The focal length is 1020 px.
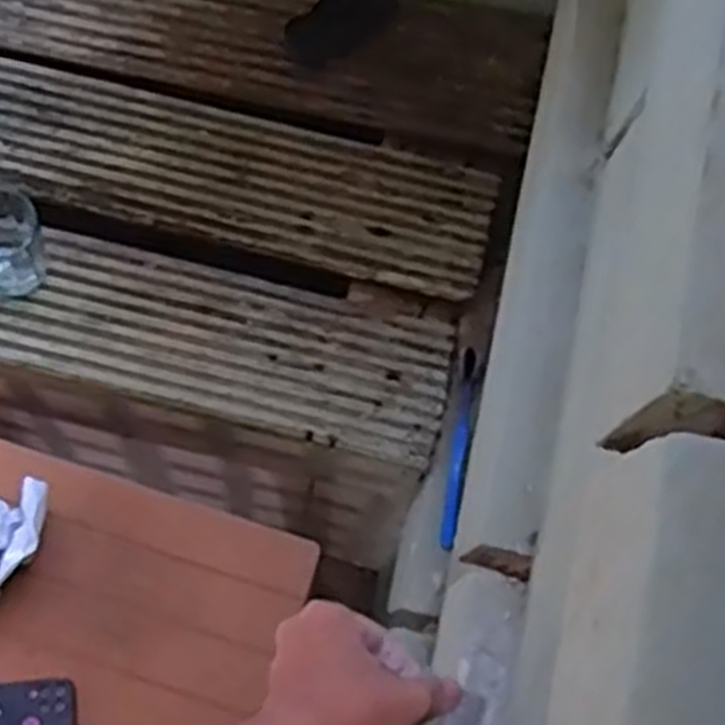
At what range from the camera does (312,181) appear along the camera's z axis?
3.281 feet

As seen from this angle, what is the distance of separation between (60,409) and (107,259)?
16.4 cm

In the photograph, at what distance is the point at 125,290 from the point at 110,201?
3.90 inches

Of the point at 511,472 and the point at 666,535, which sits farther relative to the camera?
the point at 511,472

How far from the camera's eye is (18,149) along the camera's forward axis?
982mm

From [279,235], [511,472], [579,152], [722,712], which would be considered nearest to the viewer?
[722,712]

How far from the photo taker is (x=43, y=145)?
0.991 meters

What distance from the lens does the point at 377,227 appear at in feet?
3.234

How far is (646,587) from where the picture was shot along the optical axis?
339 mm

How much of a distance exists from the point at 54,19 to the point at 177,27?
12.7 cm

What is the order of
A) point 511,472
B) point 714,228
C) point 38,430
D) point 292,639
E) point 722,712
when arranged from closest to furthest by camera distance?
point 722,712 → point 714,228 → point 292,639 → point 511,472 → point 38,430

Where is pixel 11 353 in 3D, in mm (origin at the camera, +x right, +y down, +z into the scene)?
(-327, -9, 920)

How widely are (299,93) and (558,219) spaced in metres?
0.418

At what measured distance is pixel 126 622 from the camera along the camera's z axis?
3.009ft

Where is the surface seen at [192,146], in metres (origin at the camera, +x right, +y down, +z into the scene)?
(-0.172, -0.217, 1.016)

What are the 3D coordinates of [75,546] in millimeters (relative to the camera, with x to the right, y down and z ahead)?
(-271, 174, 938)

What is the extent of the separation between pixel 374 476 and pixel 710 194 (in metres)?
0.623

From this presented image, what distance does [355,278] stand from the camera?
3.211 ft

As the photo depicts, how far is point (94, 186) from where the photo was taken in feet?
3.234

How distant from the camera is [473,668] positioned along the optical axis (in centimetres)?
59.6

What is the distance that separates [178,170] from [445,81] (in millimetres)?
281

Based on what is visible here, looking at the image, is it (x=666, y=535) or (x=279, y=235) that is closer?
(x=666, y=535)

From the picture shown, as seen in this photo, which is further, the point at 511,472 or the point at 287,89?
the point at 287,89
